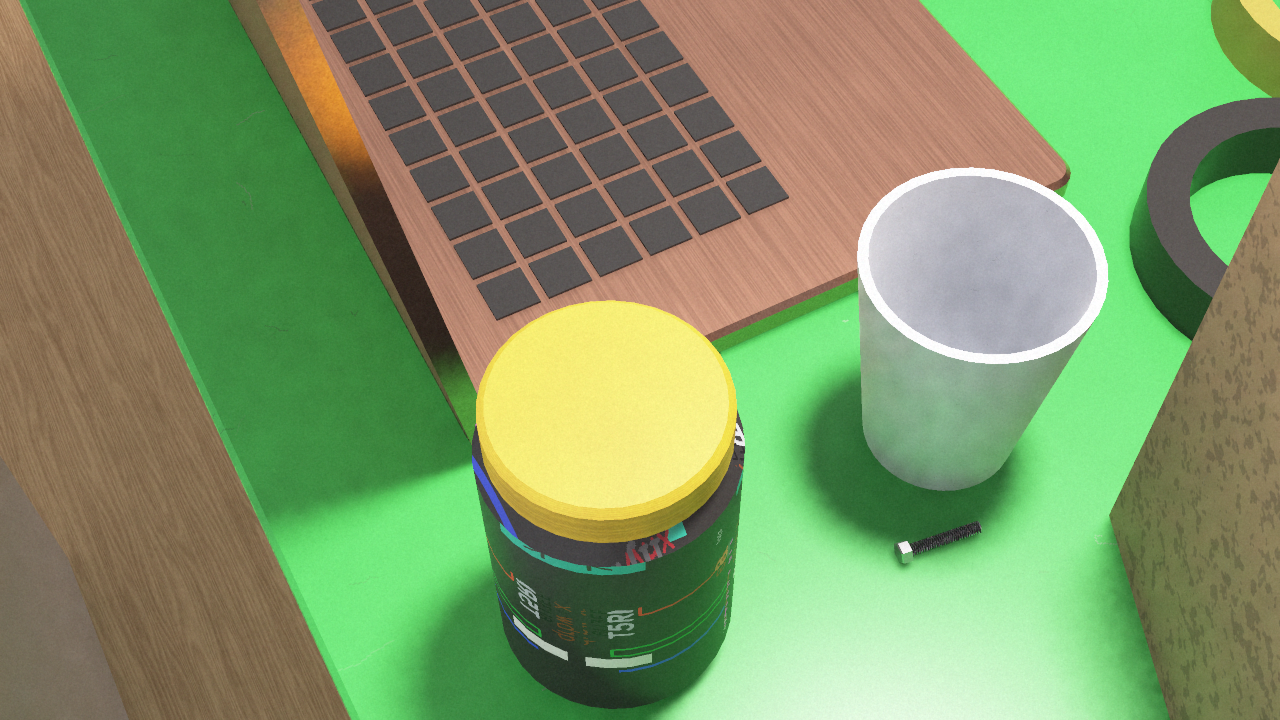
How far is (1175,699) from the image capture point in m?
0.45

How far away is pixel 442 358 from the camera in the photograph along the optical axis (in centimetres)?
45.0

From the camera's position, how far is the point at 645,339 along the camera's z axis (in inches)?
15.34

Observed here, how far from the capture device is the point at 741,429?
0.40 meters

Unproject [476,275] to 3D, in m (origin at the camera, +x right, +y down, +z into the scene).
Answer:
(-0.054, -0.028, 0.528)

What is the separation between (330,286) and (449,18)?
4.81 inches

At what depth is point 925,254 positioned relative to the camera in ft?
1.57

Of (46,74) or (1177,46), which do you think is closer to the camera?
(1177,46)

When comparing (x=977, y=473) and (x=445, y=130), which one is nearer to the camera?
(x=977, y=473)

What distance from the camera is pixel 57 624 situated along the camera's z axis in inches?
49.27

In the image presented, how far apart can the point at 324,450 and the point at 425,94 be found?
145 millimetres

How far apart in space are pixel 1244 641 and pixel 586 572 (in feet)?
0.54

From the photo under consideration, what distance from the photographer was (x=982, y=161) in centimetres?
55.6

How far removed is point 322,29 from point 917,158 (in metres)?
0.23

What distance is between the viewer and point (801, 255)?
0.53 m

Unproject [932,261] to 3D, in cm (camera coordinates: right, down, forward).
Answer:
(8.9, -3.0, 48.1)

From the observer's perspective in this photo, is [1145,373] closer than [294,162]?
Yes
